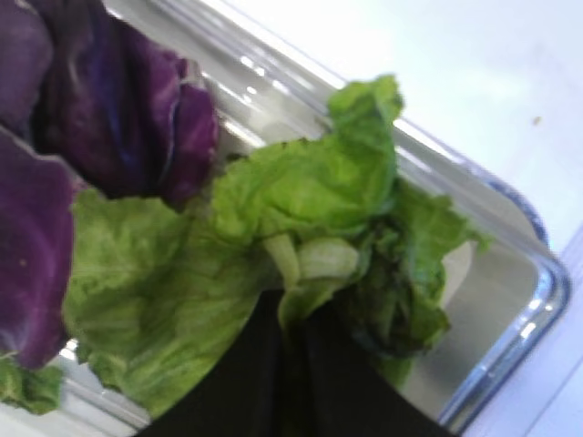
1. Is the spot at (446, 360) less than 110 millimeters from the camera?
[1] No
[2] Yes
1
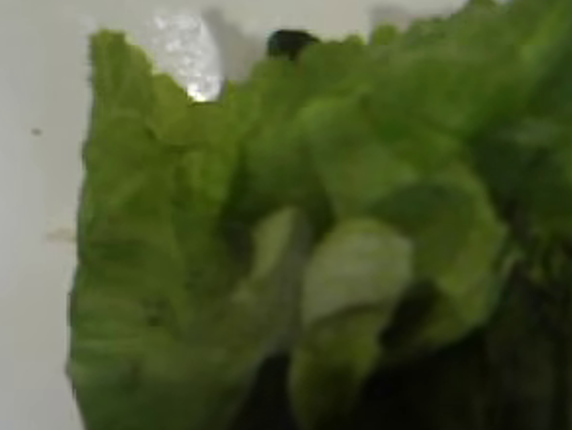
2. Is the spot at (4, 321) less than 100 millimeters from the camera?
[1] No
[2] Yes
1
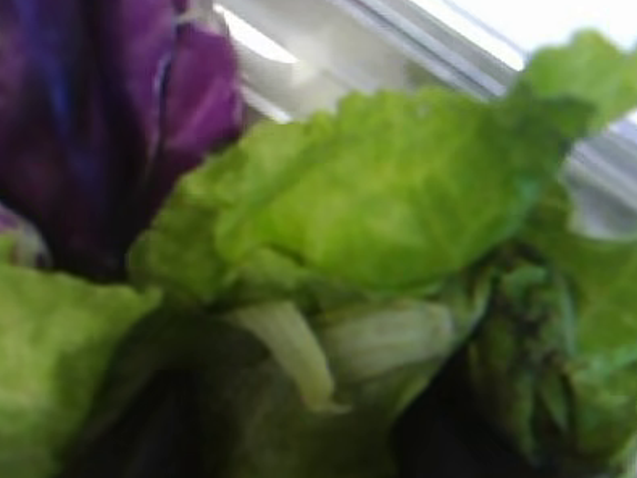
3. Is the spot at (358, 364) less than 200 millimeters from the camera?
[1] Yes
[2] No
1
